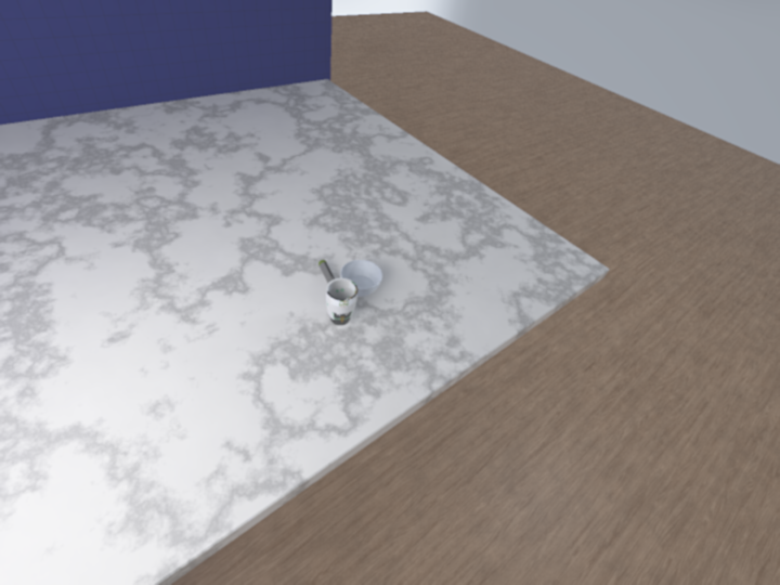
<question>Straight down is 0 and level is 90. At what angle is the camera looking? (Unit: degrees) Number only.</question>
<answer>44</answer>
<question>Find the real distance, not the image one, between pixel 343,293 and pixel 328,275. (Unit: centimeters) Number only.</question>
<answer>7.7</answer>
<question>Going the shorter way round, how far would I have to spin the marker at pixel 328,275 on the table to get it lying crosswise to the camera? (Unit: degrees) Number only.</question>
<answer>65</answer>
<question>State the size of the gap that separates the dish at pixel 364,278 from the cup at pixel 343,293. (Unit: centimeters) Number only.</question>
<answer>2.5</answer>
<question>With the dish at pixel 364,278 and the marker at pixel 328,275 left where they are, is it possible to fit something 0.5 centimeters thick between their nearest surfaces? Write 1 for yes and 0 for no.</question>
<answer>1</answer>
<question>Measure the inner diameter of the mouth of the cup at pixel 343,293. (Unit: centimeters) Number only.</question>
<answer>4.3</answer>
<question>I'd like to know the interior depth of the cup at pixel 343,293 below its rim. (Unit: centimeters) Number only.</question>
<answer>6.9</answer>
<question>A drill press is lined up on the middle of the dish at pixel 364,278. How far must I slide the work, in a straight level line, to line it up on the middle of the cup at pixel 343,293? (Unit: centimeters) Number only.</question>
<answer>8.5</answer>
